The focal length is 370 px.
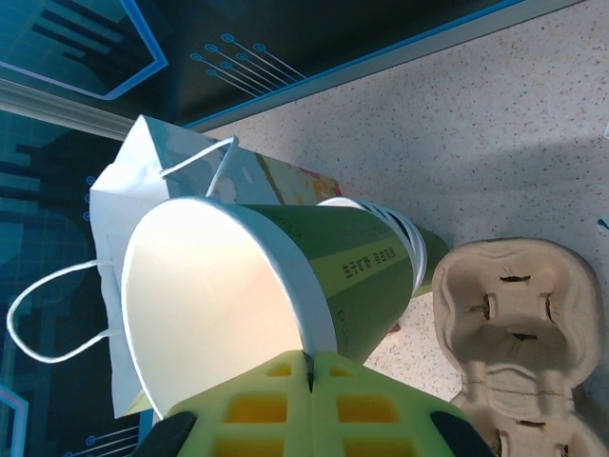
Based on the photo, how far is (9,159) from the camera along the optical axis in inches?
25.59

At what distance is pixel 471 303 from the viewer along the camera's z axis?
301 millimetres

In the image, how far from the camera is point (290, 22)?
0.446 metres

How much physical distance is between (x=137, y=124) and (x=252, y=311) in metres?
0.215

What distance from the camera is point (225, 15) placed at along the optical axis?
44.0 cm

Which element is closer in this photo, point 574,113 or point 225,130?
point 574,113

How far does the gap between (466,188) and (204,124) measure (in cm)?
53.8

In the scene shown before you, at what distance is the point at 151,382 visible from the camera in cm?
13.8

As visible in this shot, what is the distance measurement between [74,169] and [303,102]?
0.490 m

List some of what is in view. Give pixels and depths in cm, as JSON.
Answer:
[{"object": "cup", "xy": [247, 286], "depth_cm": 16.4}]

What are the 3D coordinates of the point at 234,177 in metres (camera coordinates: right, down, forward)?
(-0.063, -0.049, 0.331)

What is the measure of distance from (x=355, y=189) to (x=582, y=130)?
24.0cm

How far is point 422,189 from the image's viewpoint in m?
0.419

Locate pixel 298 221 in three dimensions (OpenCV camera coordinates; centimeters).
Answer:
(-0.2, -0.3, 11.5)

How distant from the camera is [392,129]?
451 millimetres

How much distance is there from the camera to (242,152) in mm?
370

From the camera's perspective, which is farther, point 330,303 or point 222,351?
point 222,351

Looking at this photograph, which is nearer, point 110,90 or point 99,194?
point 99,194
